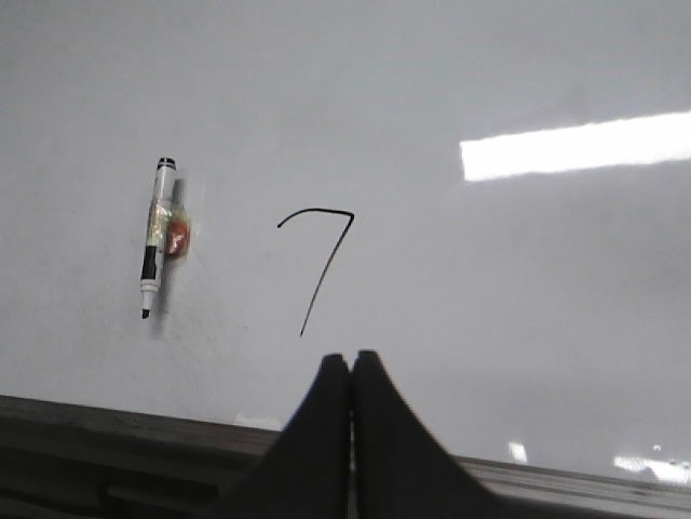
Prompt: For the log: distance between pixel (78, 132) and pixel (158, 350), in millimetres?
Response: 269 mm.

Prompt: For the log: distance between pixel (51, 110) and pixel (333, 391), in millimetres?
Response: 601 mm.

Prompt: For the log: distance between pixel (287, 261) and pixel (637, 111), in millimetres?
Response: 253 mm.

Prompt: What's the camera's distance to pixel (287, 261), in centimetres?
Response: 39.6 cm.

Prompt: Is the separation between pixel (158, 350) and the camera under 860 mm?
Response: Yes.

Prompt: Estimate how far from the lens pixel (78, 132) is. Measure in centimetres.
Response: 54.5 cm.

